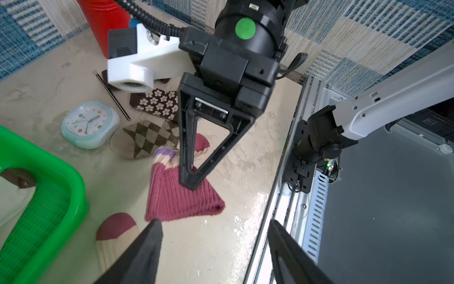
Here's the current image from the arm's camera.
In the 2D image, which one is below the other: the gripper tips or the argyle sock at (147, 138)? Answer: The gripper tips
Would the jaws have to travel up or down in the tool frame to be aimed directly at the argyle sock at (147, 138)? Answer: down
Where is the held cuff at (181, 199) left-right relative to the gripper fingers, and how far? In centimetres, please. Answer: left: 3.1
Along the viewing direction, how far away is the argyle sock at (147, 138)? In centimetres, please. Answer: 36.5
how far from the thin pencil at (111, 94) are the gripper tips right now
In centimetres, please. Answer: 44.6
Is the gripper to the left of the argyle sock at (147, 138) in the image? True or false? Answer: False
